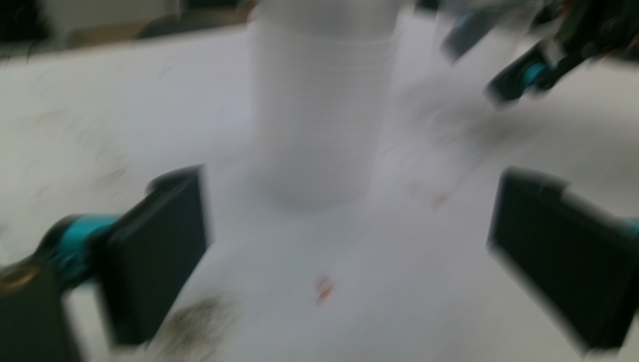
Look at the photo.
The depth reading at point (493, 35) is 22.2 centimetres.
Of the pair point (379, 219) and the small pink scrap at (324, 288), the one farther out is point (379, 219).
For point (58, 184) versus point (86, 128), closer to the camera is point (58, 184).
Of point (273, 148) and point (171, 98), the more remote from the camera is point (171, 98).
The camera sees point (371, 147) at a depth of 17.5 centimetres.
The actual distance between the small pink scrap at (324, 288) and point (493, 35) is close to 20.4 centimetres.
